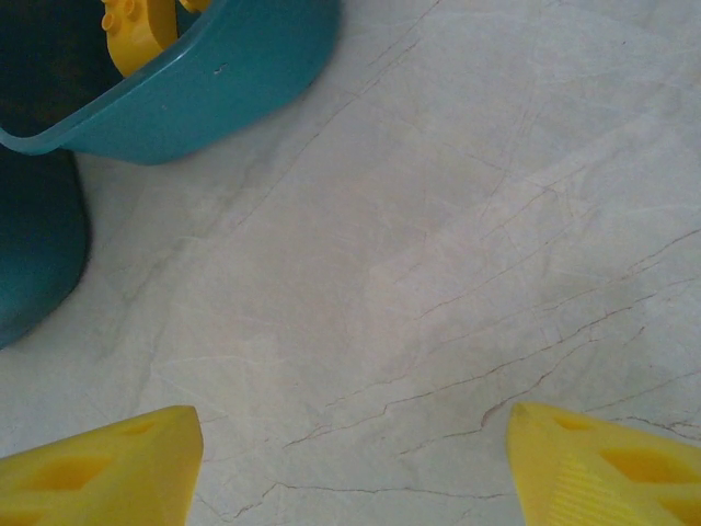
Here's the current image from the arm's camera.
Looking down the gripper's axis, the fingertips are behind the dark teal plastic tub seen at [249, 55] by 0.094m.
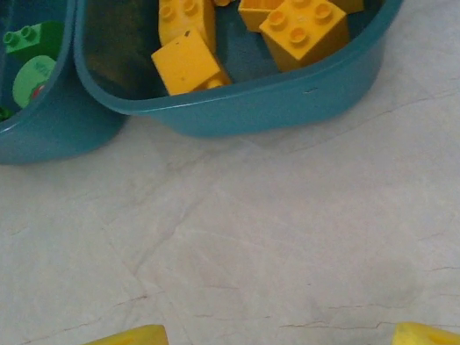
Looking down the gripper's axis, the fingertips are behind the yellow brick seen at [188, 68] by 0.140m.
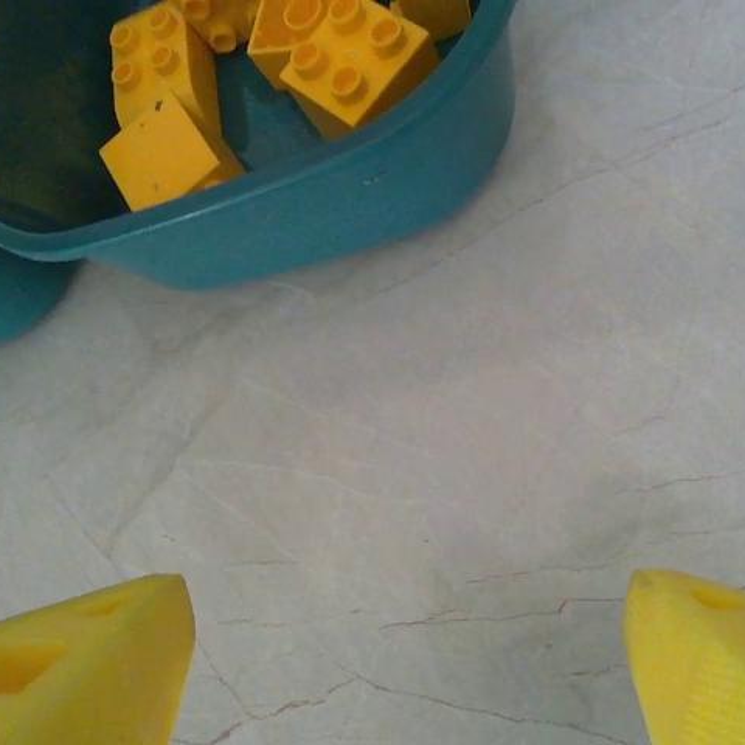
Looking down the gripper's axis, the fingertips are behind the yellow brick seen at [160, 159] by 0.129m.
